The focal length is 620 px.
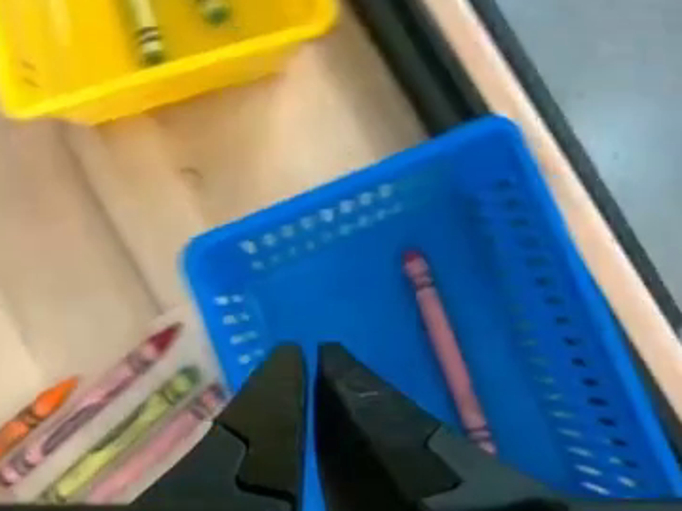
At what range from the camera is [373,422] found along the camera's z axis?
0.08m

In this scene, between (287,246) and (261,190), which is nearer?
(287,246)

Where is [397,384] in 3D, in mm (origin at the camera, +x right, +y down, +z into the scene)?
(21, 50, 242)

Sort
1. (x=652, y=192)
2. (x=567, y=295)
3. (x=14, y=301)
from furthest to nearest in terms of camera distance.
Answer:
(x=652, y=192), (x=14, y=301), (x=567, y=295)

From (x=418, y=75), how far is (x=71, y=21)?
5.67 inches

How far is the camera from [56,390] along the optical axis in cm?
23.1

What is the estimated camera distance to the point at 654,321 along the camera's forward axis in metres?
0.25

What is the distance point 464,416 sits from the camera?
0.775ft

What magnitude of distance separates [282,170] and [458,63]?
0.255 feet

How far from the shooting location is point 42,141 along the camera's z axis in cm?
24.5

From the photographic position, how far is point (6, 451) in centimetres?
22.7

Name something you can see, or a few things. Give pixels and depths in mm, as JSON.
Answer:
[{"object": "red crayon", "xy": [439, 346], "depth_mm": 239}, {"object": "blue bin", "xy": [320, 221], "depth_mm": 212}]

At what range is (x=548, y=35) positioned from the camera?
3.750 feet

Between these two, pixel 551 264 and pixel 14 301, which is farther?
pixel 14 301

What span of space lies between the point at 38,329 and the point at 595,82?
1110 millimetres

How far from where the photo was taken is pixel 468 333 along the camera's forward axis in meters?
0.24

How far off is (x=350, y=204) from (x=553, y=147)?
0.329 feet

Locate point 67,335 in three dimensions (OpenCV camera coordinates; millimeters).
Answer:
(-110, 32, 237)
